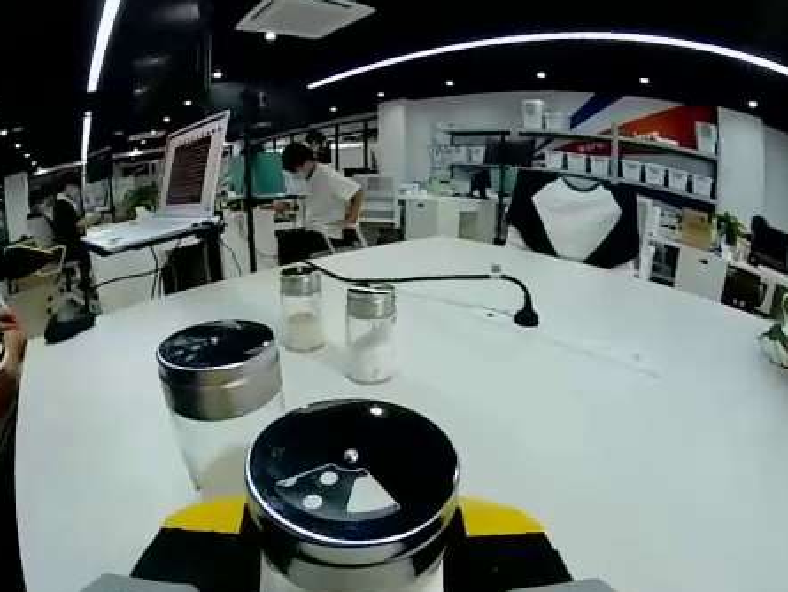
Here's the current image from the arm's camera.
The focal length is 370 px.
[request] Once the picture is given a quarter turn to the left, is the seasoning bottle at (220,367) positioned higher or lower than the small bottle at (369,302)? Answer in JSON.
[reply] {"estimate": "lower"}
[request] With a barrier placed midway between the seasoning bottle at (220,367) and the small bottle at (369,302), which side of it in the image, right or left, would the arm reach to grab the seasoning bottle at (220,367)? Answer in JSON.
[reply] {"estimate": "left"}
[request] Imagine walking toward the camera from a point far beyond both objects along its line of sight. Which would you reach second, the small bottle at (369,302) or the seasoning bottle at (220,367)? Answer in JSON.
[reply] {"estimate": "the seasoning bottle"}
